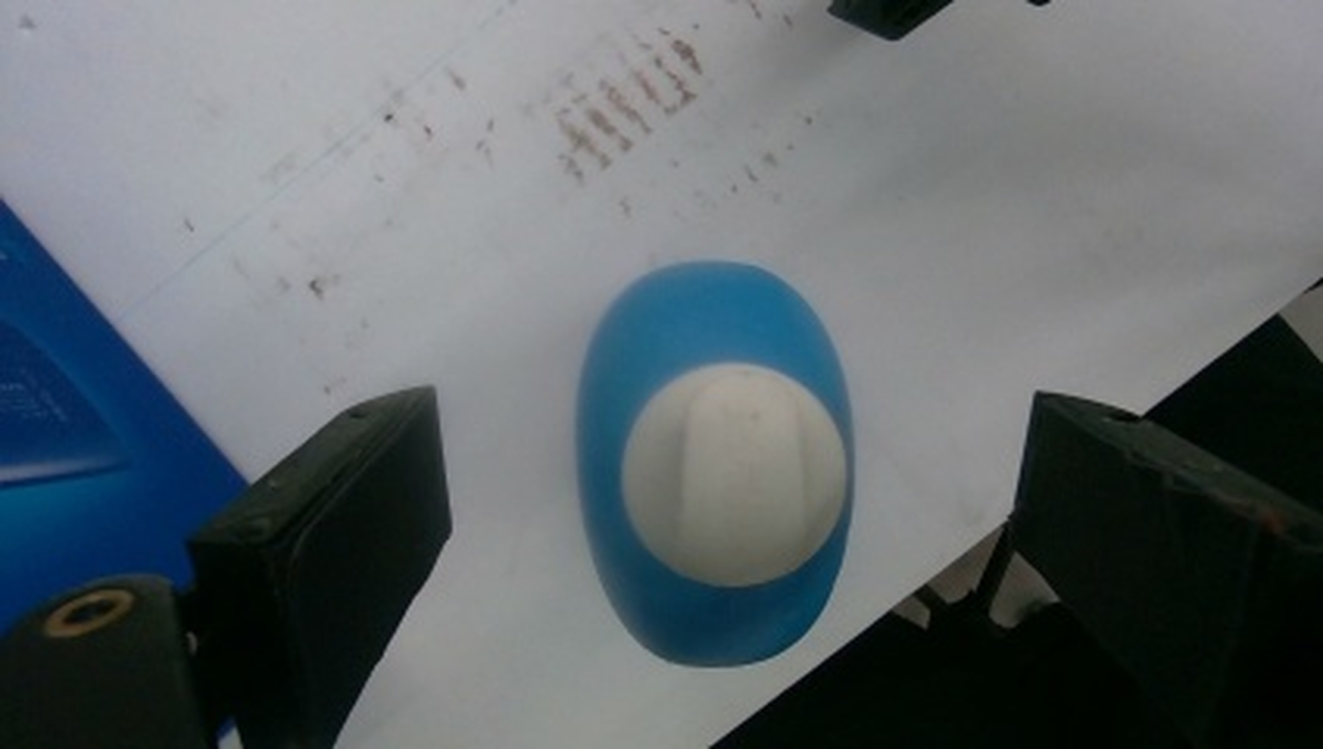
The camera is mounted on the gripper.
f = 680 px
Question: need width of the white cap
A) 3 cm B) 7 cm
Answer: A) 3 cm

